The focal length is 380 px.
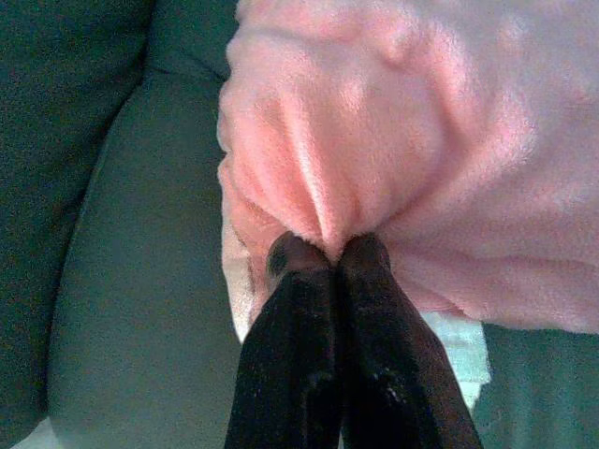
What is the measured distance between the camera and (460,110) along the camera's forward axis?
8.7 centimetres

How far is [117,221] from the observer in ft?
0.59

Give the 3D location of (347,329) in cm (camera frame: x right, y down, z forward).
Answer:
(0.8, 1.9, 6.6)

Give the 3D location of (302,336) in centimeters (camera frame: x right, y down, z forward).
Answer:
(0.0, 1.8, 6.1)

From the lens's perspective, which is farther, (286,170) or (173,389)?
(173,389)

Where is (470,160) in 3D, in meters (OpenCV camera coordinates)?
(0.039, -0.015, 0.089)

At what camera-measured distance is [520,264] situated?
0.11 metres

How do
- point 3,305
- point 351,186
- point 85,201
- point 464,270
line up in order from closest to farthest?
1. point 351,186
2. point 464,270
3. point 3,305
4. point 85,201

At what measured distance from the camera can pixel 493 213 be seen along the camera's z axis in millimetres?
96

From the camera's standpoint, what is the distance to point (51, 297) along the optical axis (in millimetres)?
180

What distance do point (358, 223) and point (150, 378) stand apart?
0.422ft

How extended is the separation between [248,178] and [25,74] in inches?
5.69

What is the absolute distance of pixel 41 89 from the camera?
0.18 m

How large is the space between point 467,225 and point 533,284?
0.03m

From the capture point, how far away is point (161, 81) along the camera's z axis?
218mm

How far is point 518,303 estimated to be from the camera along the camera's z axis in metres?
0.11

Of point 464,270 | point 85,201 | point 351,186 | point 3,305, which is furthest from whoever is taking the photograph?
point 85,201

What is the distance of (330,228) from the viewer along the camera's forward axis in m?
0.08

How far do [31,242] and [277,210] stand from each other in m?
0.14

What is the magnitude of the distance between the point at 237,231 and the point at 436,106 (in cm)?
6.4

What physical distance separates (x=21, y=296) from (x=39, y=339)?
0.02 meters

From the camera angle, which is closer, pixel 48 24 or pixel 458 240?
pixel 458 240

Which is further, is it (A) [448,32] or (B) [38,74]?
(B) [38,74]
